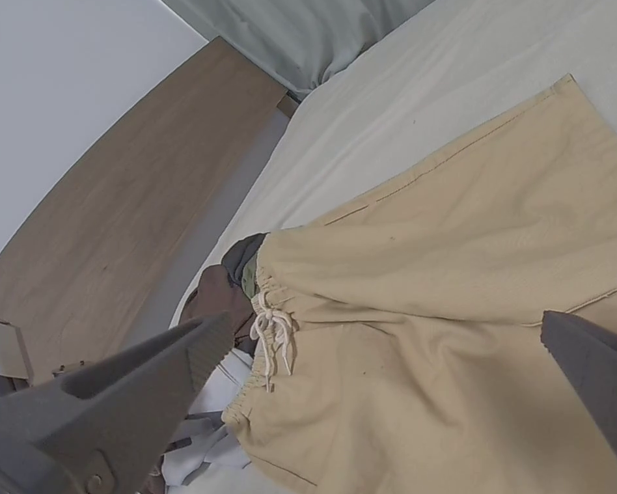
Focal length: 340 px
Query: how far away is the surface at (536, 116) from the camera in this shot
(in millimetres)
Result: 262 millimetres
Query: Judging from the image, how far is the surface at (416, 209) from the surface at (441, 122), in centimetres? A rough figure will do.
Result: 15 centimetres
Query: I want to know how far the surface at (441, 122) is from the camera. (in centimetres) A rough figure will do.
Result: 41 centimetres
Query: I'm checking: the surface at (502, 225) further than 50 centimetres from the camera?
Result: no
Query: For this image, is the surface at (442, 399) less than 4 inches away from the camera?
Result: no
